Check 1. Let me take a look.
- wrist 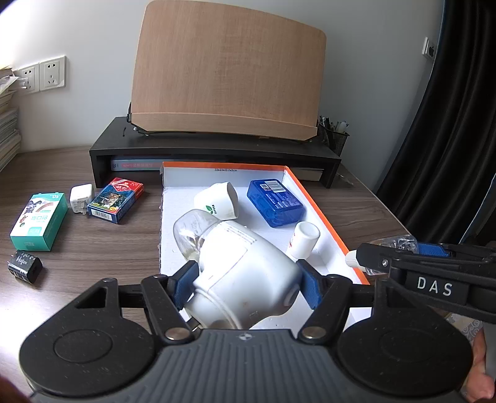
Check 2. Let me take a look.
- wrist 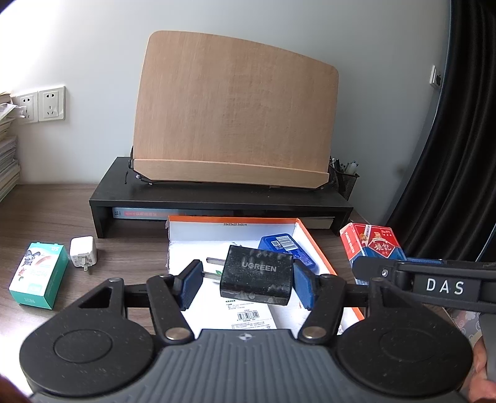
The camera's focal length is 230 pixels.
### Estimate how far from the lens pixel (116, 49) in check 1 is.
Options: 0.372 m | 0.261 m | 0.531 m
0.372 m

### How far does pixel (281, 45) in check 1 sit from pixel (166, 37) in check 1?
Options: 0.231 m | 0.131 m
0.231 m

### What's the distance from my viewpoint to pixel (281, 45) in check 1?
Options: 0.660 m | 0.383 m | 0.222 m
0.383 m

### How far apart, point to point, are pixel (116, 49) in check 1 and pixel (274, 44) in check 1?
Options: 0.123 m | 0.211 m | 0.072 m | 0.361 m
0.361 m

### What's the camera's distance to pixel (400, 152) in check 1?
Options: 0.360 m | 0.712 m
0.712 m

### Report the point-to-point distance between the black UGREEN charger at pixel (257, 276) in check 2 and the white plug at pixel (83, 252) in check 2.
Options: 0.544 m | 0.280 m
0.280 m

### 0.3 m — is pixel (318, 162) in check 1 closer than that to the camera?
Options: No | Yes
No

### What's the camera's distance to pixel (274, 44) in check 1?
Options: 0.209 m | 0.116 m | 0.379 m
0.379 m

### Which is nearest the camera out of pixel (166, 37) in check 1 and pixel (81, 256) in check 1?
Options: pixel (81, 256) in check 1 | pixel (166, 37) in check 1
pixel (81, 256) in check 1

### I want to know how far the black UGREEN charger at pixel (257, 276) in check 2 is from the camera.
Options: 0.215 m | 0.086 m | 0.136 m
0.136 m

